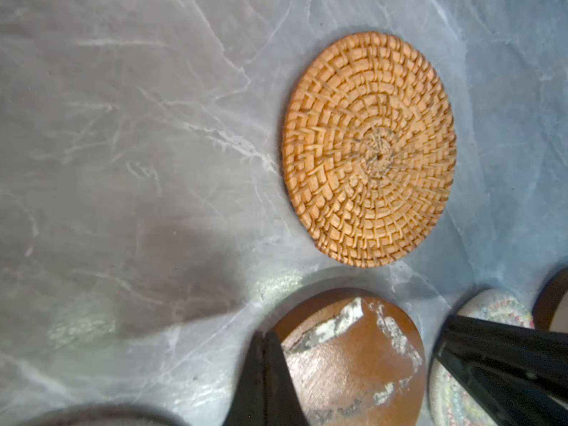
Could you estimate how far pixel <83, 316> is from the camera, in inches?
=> 3.3 in.
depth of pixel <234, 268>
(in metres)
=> 0.105 m.
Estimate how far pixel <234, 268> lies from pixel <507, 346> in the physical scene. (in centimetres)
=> 12.4 cm.
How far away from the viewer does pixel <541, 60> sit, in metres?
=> 0.178 m.
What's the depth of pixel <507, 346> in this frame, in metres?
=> 0.114 m.
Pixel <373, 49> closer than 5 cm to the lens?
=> No.
